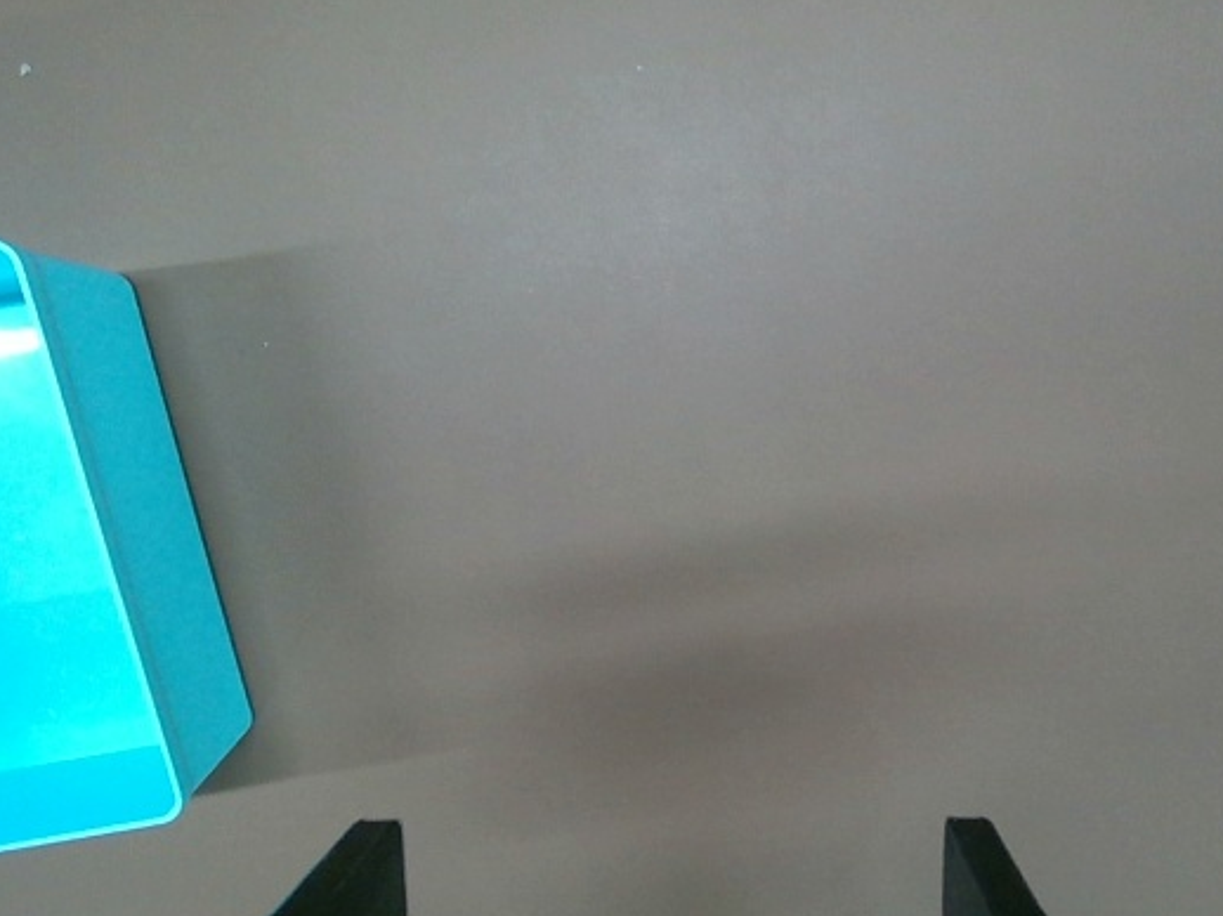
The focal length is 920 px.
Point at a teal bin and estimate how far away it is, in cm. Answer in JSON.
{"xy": [109, 704], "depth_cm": 60.6}
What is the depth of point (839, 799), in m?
0.63
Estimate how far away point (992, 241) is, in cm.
56.5
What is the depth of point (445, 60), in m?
0.54
